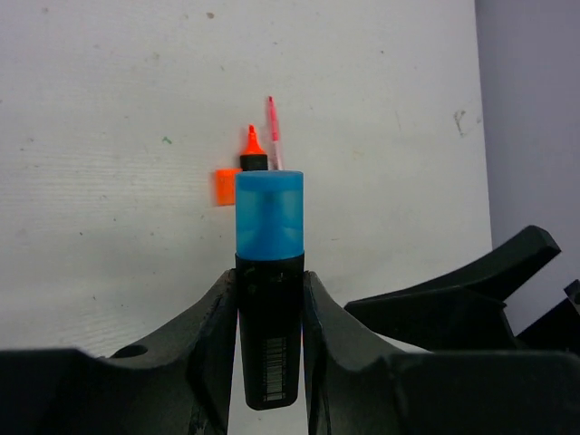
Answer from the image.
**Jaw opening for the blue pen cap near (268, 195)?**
2.5 centimeters

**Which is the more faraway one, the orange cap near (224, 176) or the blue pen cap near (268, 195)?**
The orange cap

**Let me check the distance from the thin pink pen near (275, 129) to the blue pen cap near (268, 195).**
23.5 centimeters

